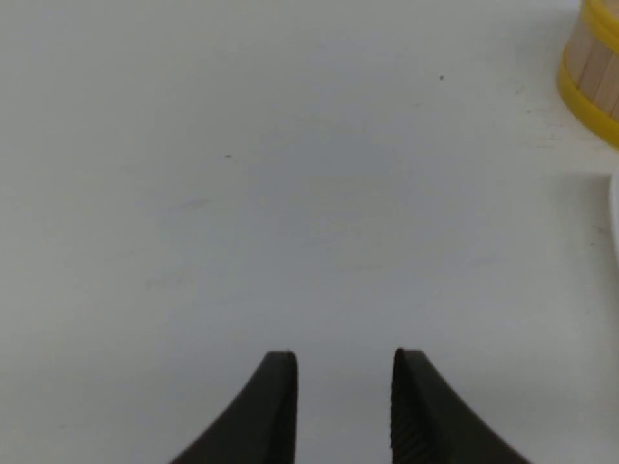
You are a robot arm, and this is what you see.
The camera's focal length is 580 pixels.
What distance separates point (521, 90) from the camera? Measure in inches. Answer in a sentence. It's roughly 18.0 inches from the lens.
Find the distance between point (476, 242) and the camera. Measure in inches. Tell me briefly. Somewhere near 12.7 inches.
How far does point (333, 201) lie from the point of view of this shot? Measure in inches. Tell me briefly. Somewhere near 13.4 inches.
